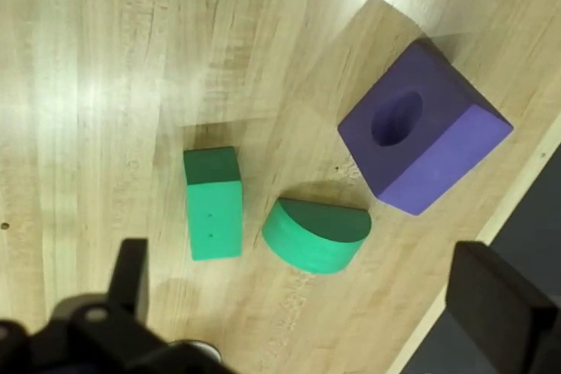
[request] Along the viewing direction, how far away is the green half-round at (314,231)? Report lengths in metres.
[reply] 0.403
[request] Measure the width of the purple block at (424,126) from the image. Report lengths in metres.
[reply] 0.078
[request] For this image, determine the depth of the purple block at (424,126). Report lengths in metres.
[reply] 0.316
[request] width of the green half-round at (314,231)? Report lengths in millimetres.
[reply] 74
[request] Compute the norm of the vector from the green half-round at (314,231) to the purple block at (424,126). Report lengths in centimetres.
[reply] 11.8
